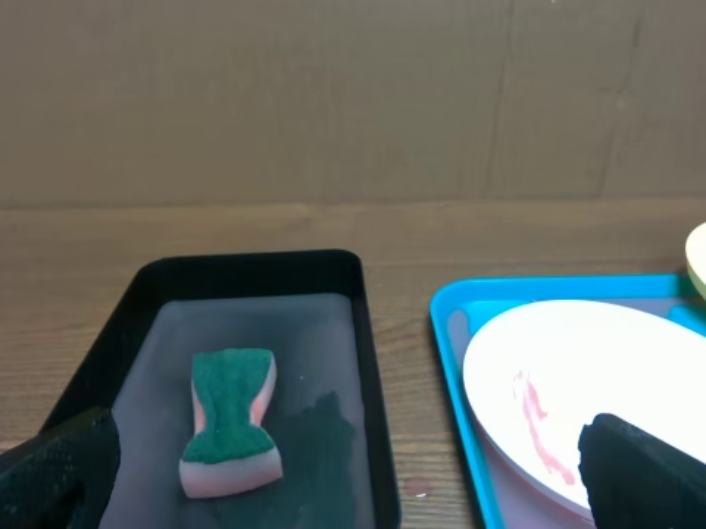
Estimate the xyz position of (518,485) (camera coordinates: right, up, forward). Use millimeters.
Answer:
(92, -123, 264)

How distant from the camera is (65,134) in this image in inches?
23.21

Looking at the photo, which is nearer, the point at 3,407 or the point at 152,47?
the point at 3,407

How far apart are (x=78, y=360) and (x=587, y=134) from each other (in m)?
0.595

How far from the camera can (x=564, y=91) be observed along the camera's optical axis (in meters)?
0.560

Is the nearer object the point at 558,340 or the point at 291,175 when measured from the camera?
the point at 558,340

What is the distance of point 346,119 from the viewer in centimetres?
57.9

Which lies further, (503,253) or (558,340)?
(503,253)

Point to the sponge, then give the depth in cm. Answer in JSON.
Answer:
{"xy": [233, 419], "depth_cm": 28.1}

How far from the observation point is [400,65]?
548 millimetres

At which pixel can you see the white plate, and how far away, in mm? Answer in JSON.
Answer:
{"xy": [630, 397], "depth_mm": 315}

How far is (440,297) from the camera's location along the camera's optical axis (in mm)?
400

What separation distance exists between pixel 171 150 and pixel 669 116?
24.16 inches

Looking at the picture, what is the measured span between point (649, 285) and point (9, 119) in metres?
0.731

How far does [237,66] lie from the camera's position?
1.805 feet

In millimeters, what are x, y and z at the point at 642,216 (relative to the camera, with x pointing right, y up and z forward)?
(344, 57, 565)

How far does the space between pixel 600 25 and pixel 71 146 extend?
2.113 ft

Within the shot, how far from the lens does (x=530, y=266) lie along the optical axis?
46.9 centimetres

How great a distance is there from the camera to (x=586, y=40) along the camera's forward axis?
0.534 metres
